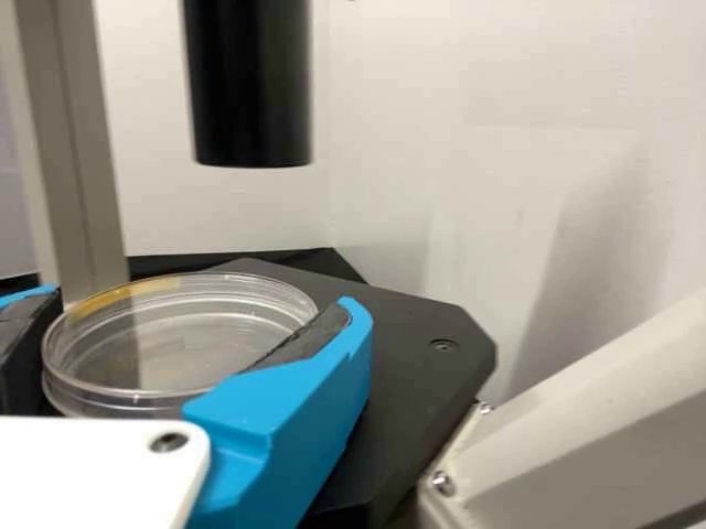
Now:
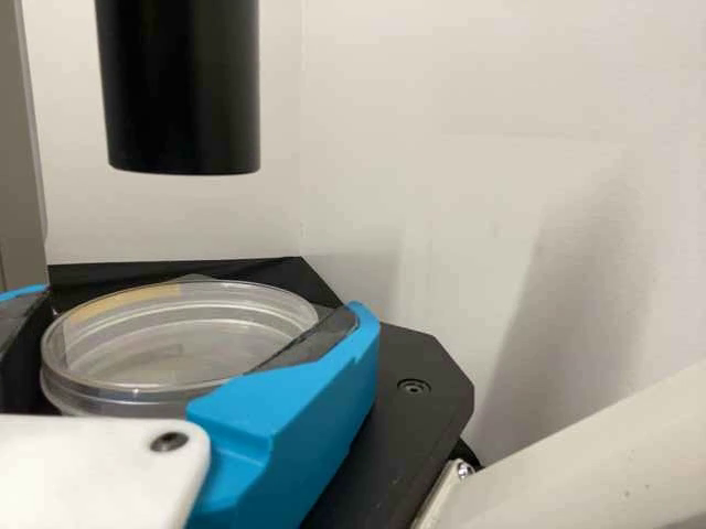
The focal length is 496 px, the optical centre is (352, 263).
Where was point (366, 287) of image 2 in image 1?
[398, 272]
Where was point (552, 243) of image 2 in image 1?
[574, 223]
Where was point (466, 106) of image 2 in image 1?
[491, 98]
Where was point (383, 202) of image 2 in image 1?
[413, 191]
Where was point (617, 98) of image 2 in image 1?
[630, 89]
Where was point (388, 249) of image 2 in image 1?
[419, 236]
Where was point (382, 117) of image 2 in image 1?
[410, 110]
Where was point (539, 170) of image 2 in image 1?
[561, 156]
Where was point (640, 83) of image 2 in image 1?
[651, 75]
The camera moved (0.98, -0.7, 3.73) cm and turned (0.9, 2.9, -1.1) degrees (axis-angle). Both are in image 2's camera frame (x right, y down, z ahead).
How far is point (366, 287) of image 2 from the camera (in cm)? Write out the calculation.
Same point in image 1: (398, 272)
Lens distortion: small
Without the rotation = (398, 272) rotated by (-0.9, -2.9, 1.1) degrees = (373, 280)
Disparity in x = 373 − 366 = 7 px, too small to triangulate
Depth by eye ≈ 67.4 cm
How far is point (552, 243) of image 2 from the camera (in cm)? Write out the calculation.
Same point in image 1: (574, 223)
Lens distortion: small
Without the rotation = (574, 223) rotated by (-0.9, -2.9, 1.1) degrees = (545, 236)
Disparity in x = 545 − 552 = -7 px, too small to triangulate
Depth by eye ≈ 32.5 cm
